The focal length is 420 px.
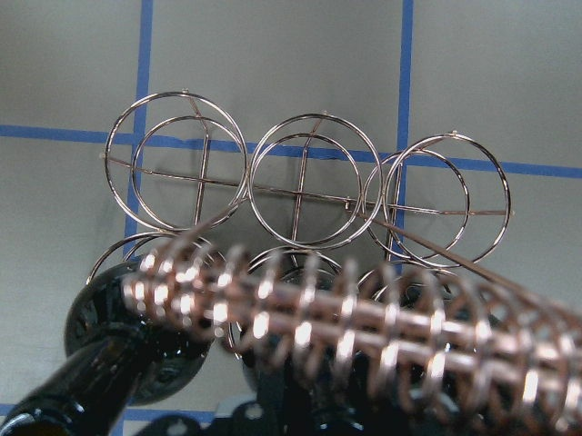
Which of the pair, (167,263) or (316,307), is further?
(167,263)

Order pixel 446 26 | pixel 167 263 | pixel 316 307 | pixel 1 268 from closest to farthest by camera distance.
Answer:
pixel 316 307 → pixel 167 263 → pixel 1 268 → pixel 446 26

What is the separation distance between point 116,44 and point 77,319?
268 millimetres

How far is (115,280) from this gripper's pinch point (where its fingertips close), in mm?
107

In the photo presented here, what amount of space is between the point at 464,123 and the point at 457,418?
0.311 m

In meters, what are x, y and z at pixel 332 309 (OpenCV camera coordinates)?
(0.012, 0.033, 0.145)

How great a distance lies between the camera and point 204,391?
36.8 centimetres

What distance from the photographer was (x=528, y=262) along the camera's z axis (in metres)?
0.390

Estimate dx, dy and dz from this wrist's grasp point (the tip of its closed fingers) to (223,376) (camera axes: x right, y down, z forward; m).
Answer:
(-0.075, 0.082, 0.210)

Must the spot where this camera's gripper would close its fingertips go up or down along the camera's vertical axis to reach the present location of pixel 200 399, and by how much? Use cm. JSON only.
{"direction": "down", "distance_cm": 10.1}

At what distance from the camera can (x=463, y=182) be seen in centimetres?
38.2

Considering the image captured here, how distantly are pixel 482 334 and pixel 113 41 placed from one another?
0.375m

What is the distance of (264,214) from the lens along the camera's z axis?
1.228 ft

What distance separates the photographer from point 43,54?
364 millimetres

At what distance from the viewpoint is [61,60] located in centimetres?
36.5

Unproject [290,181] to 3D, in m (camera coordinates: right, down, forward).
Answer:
(-0.005, -0.031, 0.376)

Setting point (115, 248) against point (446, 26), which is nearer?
point (115, 248)

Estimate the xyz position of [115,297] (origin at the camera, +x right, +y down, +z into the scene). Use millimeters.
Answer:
(-83, 38, 193)

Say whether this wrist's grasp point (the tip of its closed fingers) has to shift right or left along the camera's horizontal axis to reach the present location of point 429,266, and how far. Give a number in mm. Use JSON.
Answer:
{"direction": "right", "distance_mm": 108}

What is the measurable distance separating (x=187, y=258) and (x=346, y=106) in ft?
0.827

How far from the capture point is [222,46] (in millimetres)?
375

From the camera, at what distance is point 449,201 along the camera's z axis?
385 mm

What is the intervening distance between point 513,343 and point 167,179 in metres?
0.307

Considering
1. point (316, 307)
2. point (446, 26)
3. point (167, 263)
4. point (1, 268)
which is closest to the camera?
point (316, 307)

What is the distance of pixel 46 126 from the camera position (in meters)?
0.363

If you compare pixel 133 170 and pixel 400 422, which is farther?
pixel 133 170

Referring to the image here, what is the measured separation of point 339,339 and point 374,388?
19 mm
